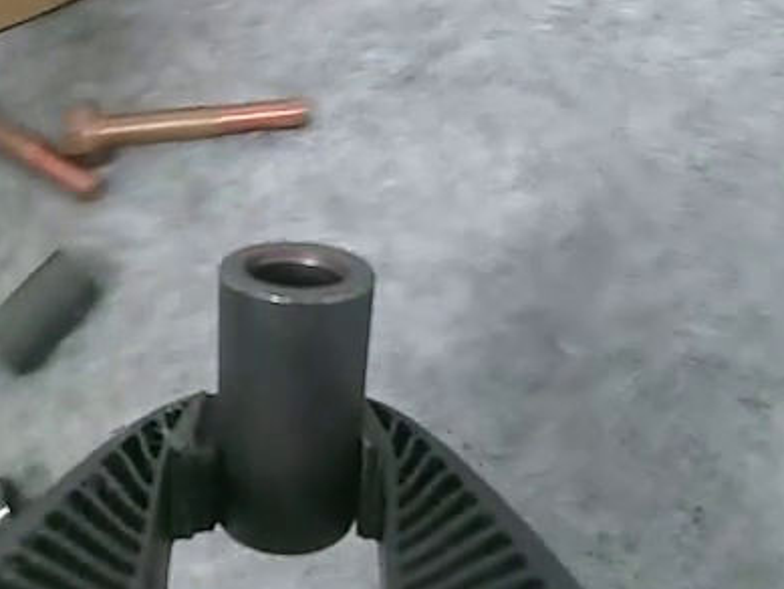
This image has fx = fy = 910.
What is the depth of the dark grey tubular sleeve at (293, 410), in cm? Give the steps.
True size ≈ 4.3 cm
Edges: (291, 554), (297, 243)
Size in pixels = √((297 − 291)² + (554 − 243)²) = 311 px
Distance = focal length × true size ÷ size in pixels = 910 × 4.3 ÷ 311 = 12.6 cm
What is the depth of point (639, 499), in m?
0.222
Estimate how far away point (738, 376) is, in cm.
23.2
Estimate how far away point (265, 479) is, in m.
0.120
